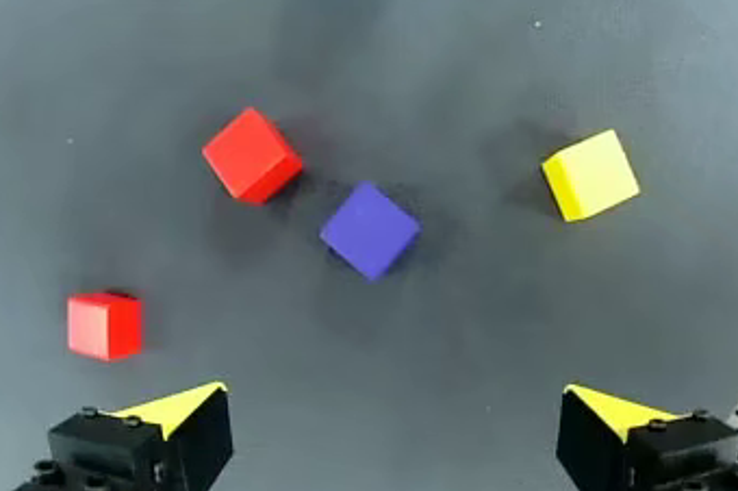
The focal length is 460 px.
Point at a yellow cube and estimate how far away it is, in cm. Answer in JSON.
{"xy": [591, 177], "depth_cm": 17.6}
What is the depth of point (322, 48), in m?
0.220
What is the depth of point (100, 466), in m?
0.060
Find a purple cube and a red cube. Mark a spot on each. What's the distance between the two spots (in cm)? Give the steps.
Purple cube: at (367, 231), depth ≈ 18.4 cm
Red cube: at (248, 155), depth ≈ 19.0 cm
Gap across the image ≈ 6.2 cm
Depth gap = 19.0 - 18.4 = 0.6 cm
Distance = √(gap across the image² + depth gap²) = √(6.2² + 0.6²) = 6.2 cm
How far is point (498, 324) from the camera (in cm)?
20.5
